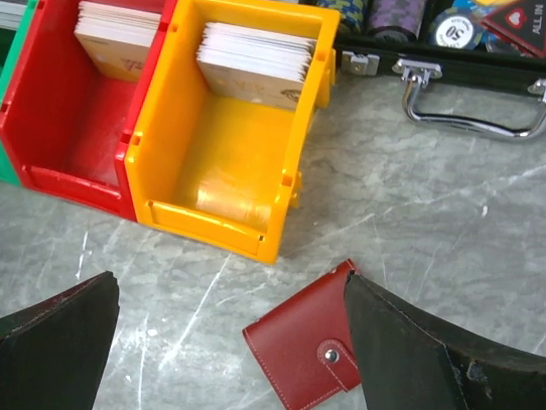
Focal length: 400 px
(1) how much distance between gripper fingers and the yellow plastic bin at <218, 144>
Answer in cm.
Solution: 22.6 cm
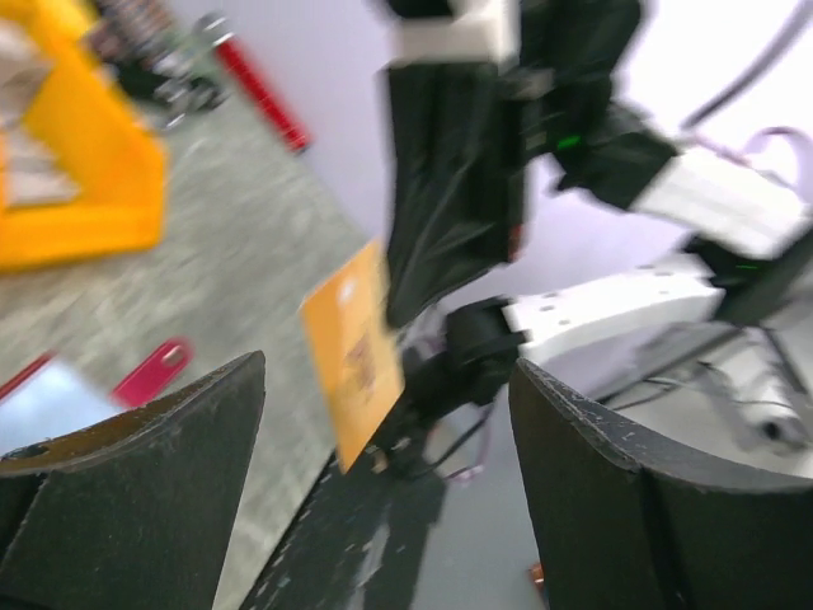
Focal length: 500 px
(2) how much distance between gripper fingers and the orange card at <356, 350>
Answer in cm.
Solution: 5.3 cm
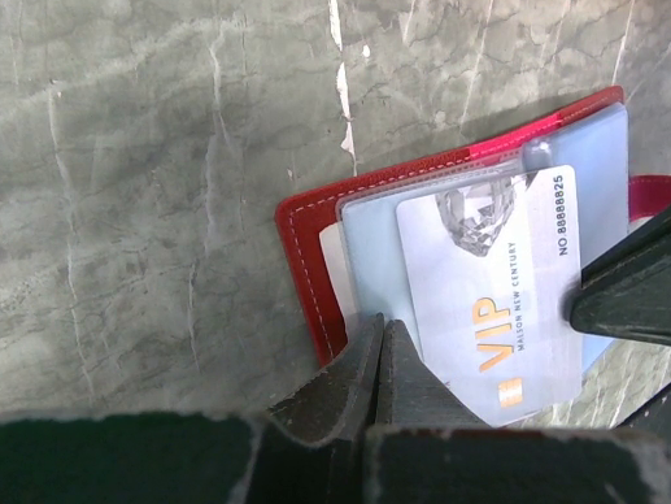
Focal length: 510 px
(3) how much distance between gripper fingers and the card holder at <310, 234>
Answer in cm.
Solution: 3.6 cm
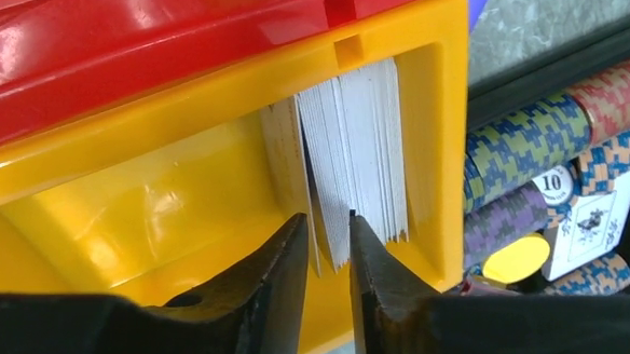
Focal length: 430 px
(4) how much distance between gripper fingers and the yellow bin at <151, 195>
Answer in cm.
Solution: 8.4 cm
